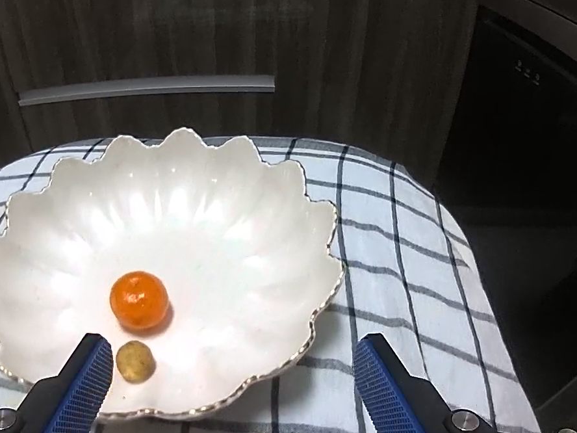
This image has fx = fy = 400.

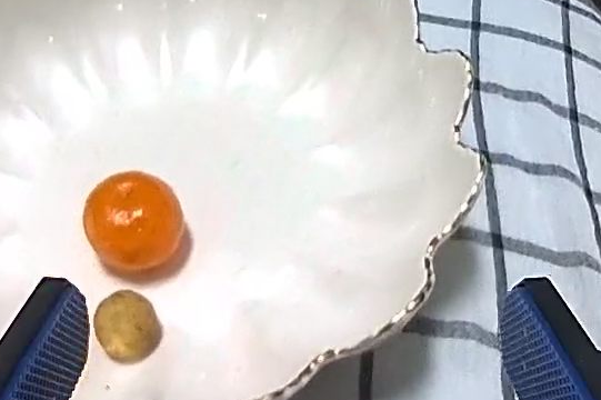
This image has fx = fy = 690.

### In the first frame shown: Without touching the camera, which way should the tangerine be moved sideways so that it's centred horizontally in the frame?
Right.

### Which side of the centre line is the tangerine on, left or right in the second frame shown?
Left.

